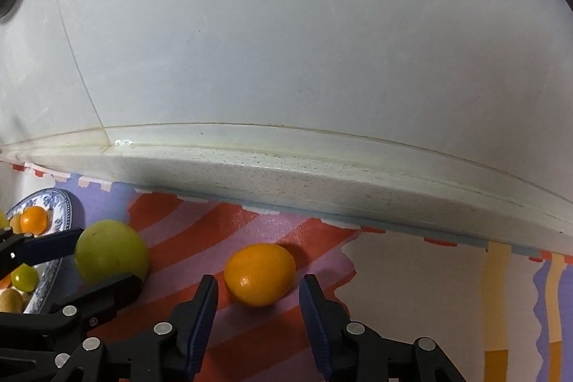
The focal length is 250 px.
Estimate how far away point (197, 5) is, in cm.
9.0
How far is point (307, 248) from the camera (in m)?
0.146
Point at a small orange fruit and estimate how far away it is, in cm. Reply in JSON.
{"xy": [258, 276], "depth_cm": 11.6}
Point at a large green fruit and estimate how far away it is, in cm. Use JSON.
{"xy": [109, 248], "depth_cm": 12.1}
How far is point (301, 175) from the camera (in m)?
0.139
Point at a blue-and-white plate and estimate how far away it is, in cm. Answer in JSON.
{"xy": [55, 201], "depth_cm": 20.5}
